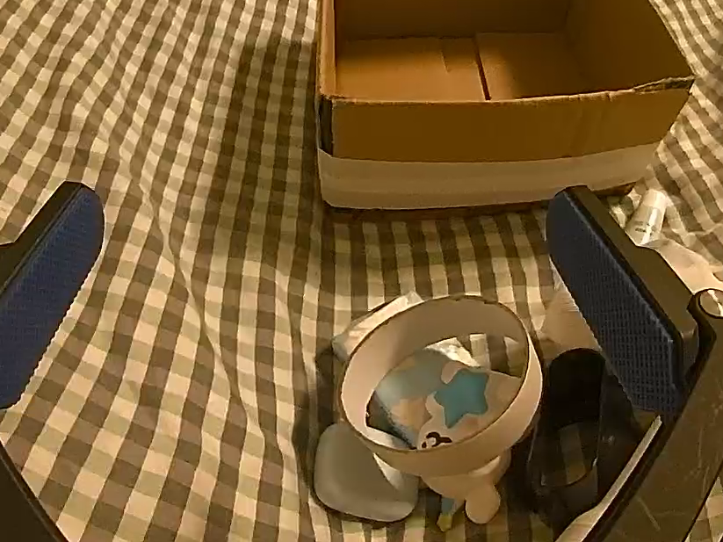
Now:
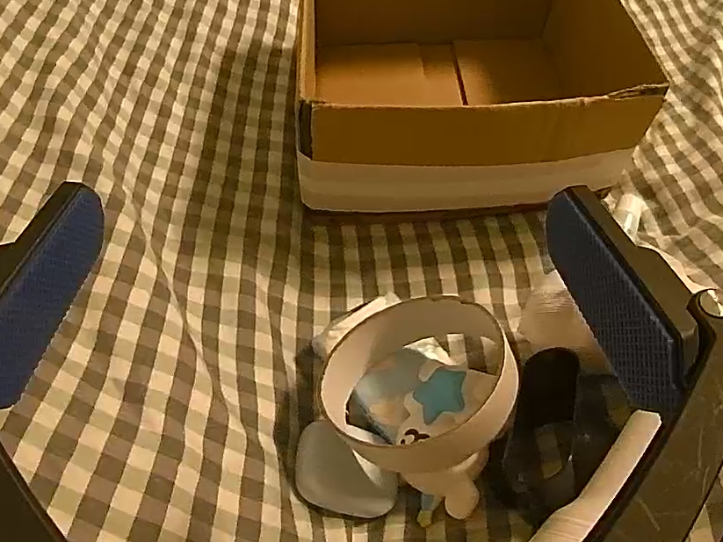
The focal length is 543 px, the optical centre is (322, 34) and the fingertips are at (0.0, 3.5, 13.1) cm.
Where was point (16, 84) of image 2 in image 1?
[30, 82]
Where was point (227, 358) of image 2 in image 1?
[245, 359]
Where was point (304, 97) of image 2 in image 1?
[324, 93]
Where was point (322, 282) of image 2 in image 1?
[343, 281]
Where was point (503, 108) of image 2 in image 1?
[526, 102]
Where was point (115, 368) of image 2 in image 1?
[131, 370]
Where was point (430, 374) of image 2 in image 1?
[453, 376]
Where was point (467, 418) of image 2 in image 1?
[491, 421]
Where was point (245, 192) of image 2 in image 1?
[265, 189]
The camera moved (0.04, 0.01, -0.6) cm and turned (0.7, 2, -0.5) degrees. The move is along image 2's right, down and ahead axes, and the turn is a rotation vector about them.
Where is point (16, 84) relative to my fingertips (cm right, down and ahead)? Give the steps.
In image 1: (30, 82)
Lens distortion: too large to triangulate
Depth: about 30.0 cm
Right of the camera: about -19.2 cm
Down from the camera: about 3.1 cm
Offset = (right, down, depth) - fingertips = (-19.2, 3.1, 30.0) - (0.0, 3.5, 13.1) = (-19.2, -0.4, 16.9) cm
Between the fingers? no
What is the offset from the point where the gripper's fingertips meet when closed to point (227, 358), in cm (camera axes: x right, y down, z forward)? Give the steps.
In image 1: (245, 359)
Lens distortion: too large to triangulate
Depth: about 22.5 cm
Right of the camera: about -4.6 cm
Down from the camera: about 15.6 cm
Offset = (right, down, depth) - fingertips = (-4.6, 15.6, 22.5) - (0.0, 3.5, 13.1) = (-4.6, 12.1, 9.4) cm
Between the fingers? no
